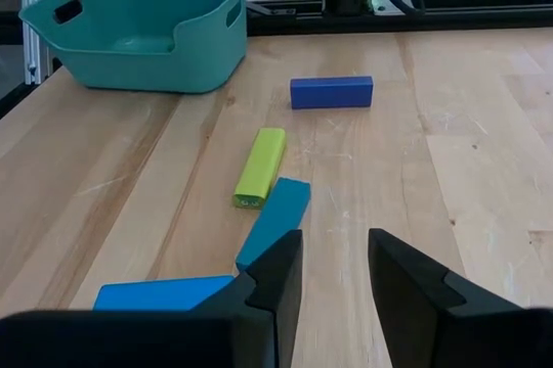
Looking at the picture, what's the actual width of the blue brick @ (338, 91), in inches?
~1.1 inches.

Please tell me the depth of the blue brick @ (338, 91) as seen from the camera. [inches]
~12.1 inches.

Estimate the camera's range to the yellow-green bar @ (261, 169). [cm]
~24.8 centimetres.

